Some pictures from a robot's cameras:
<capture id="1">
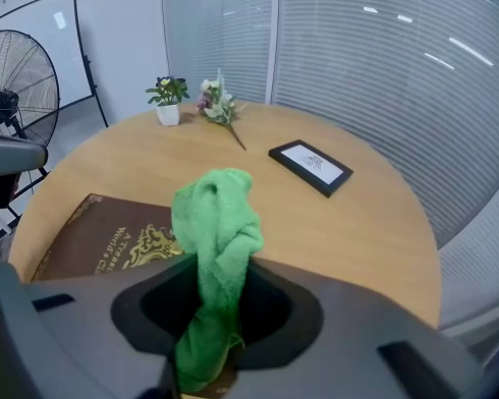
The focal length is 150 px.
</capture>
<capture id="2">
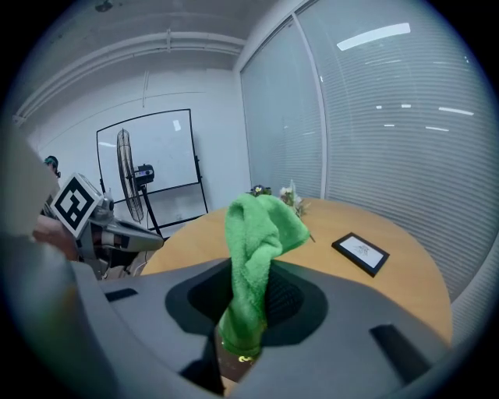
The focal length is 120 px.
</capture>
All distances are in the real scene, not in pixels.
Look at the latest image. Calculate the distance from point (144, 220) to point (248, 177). ~155.5 centimeters
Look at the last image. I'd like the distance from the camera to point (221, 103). ~129.7 centimeters
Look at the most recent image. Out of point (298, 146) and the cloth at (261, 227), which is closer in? The cloth at (261, 227)
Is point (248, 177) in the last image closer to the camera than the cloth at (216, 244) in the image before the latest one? No
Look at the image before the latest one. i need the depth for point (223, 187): ~10.4 centimeters
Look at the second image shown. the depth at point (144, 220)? ~124.9 centimeters
